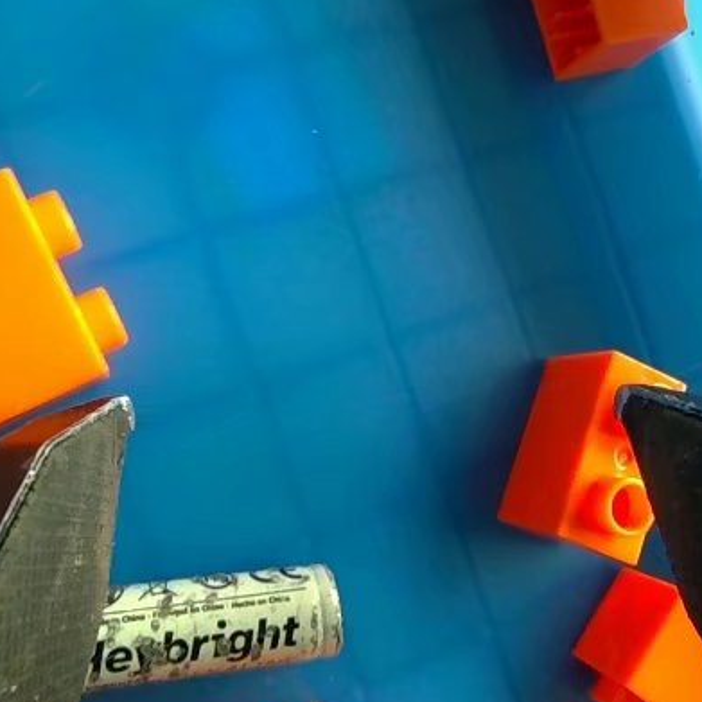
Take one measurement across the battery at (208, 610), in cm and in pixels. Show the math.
Real span: about 1.5 cm
Edges: (204, 577), (216, 671)
Apparent span = sqrt((216 - 204)^2 + (671 - 577)^2) = 95 px
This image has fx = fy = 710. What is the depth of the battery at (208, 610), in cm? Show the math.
Depth = focal length * real span / apparent span = 710 * 1.5 / 95 = 11.2 cm
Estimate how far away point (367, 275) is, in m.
0.135
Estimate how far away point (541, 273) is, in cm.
14.1
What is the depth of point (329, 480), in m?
0.131
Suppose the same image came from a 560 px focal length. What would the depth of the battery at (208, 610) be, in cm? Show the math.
Depth = focal length * real span / apparent span = 560 * 1.5 / 95 = 8.8 cm
